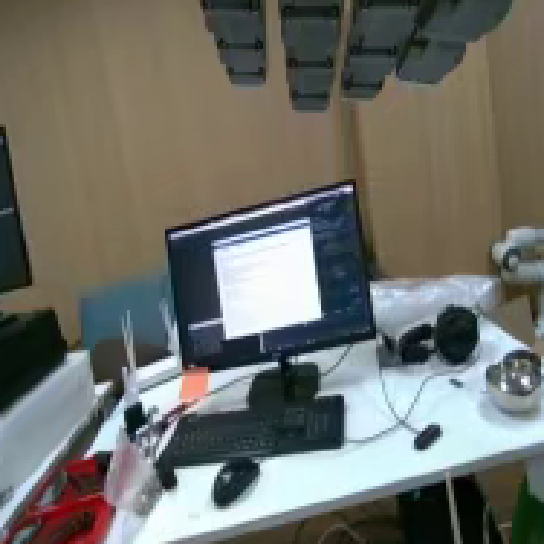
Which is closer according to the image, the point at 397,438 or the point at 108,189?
the point at 397,438

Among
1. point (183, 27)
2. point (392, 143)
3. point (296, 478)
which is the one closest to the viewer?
point (296, 478)

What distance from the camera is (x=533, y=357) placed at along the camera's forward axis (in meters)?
0.857

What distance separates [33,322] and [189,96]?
1825 mm

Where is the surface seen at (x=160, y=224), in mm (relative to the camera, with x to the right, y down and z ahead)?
(-796, -260, 2859)

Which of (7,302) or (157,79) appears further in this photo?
(7,302)

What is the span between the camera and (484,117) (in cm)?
230.1

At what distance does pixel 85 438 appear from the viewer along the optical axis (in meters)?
1.303

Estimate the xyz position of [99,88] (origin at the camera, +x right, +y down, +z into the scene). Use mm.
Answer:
(-1185, -955, 2718)

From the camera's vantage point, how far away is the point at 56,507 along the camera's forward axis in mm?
887

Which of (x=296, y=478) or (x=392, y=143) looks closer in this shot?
(x=296, y=478)

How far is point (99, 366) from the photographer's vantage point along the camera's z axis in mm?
2297

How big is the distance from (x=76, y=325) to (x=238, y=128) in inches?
64.46

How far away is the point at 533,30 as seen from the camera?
2.476m

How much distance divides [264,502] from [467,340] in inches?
23.76

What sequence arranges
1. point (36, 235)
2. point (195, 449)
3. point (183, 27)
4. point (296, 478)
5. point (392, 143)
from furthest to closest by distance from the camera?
point (36, 235) → point (183, 27) → point (392, 143) → point (195, 449) → point (296, 478)

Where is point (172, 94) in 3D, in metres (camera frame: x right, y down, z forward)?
(-0.683, -0.920, 2.698)

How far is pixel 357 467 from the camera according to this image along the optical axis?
31.25 inches

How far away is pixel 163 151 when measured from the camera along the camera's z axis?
2.766 meters

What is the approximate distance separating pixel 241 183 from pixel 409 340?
1894 mm

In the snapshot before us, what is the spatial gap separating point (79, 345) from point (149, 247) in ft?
2.408

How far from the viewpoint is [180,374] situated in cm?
139.4

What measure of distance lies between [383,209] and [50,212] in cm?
232.9
